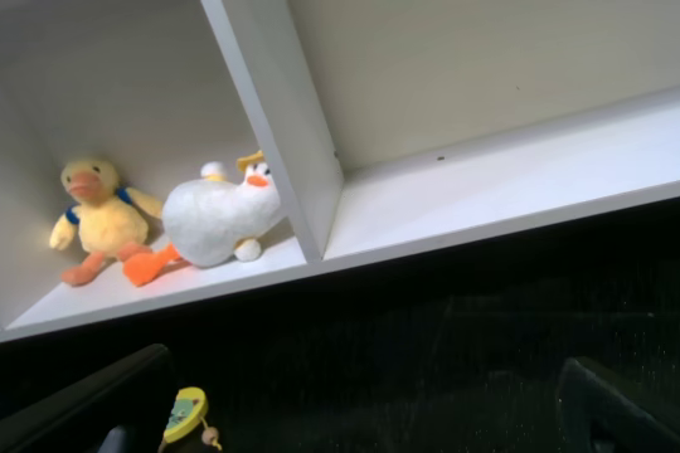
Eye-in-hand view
### Should a helper move the yellow duck plush seen at x=97, y=220 left or right, as seen here, to put it in line with the gripper?
right

### Horizontal position check: is the white goose plush seen at x=223, y=215 right or left of the yellow duck plush seen at x=97, y=220 in the image?
right

### The white divider seen at x=273, y=126 right of hand? Return a boolean.
false

### The white divider seen at x=273, y=126 doesn't move. Which direction in the frame, up or down, does the small rattle drum seen at x=187, y=415 have to travel to reach it?
up

### the spot where the white goose plush seen at x=223, y=215 is: what camera-relative move (left/right, up/down, forward/back) gets the small rattle drum seen at x=187, y=415 there? (in cm) Round it. Positive means right and down and forward.
(2, -16, 2)

### Image-space vertical direction needed to move the white divider seen at x=273, y=126 onto the yellow duck plush seen at x=97, y=220: up or down?
down

